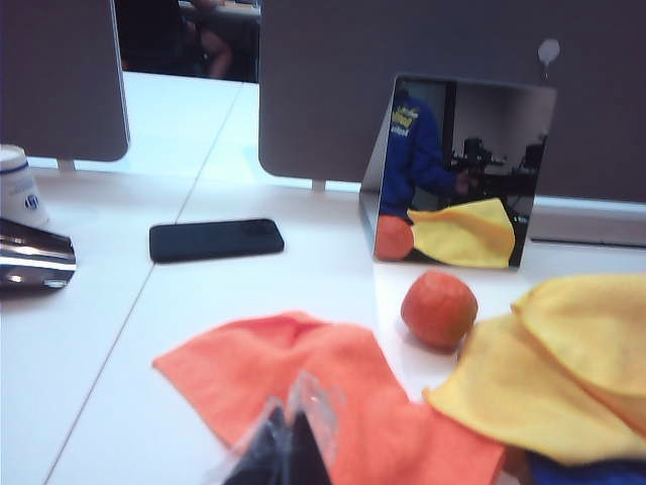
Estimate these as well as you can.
Measured in 3D, the distance from the surface at 259,294 to the surface at 324,166 is 30.3 cm.
The image puts the surface at 43,388 at a depth of 37.3 cm.
Looking at the surface at 324,166 and the surface at 111,399, what sits nearer the lens is the surface at 111,399.
The distance between the lens and the surface at 163,389 is 38.5 cm.
Seen from the camera, the surface at 259,294 lies at a depth of 50.7 cm.
